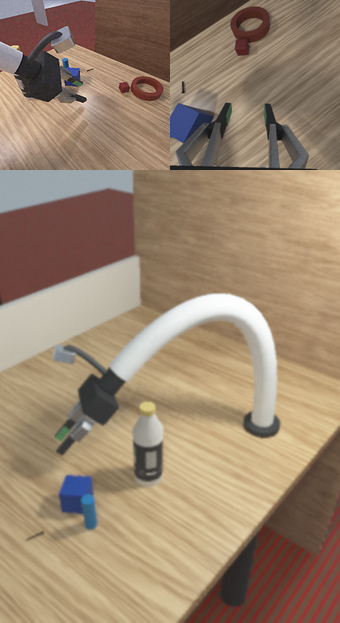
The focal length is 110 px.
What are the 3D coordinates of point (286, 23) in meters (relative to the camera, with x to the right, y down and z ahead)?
(0.086, -0.167, 0.309)

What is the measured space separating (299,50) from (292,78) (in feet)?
0.246

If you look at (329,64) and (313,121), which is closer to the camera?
(313,121)

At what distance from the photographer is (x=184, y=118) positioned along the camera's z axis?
20.2 centimetres

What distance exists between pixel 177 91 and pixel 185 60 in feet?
0.307

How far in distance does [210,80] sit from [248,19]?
0.700ft

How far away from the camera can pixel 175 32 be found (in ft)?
1.797

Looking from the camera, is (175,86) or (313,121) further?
(175,86)

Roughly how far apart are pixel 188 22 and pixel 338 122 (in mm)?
689

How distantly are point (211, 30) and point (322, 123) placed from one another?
380 millimetres

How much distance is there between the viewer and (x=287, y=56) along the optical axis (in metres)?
0.271

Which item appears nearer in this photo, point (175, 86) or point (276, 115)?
point (276, 115)

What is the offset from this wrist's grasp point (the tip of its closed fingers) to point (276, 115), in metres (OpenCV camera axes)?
(0.054, 0.024, 0.040)

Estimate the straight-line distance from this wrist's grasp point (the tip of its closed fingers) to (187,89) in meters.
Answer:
0.191

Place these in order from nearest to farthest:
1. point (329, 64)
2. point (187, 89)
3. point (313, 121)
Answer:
1. point (313, 121)
2. point (329, 64)
3. point (187, 89)

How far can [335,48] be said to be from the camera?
257 millimetres

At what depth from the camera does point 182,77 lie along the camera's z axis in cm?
30.5

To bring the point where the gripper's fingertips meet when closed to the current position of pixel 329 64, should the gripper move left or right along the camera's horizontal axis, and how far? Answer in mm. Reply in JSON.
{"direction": "right", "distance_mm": 170}

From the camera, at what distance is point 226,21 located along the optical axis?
354mm

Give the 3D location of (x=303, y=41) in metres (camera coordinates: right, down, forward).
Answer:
(0.117, -0.107, 0.279)

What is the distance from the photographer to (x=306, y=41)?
277 mm

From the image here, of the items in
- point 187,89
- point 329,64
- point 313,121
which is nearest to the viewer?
point 313,121

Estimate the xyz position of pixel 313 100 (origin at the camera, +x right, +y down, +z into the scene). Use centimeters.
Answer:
(11.6, 3.1, 22.4)

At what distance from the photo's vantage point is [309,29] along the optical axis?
11.35 inches

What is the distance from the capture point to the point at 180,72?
313mm

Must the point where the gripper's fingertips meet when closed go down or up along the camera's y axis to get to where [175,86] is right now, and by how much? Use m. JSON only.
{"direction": "up", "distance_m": 0.032}

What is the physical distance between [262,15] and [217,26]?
0.485 feet
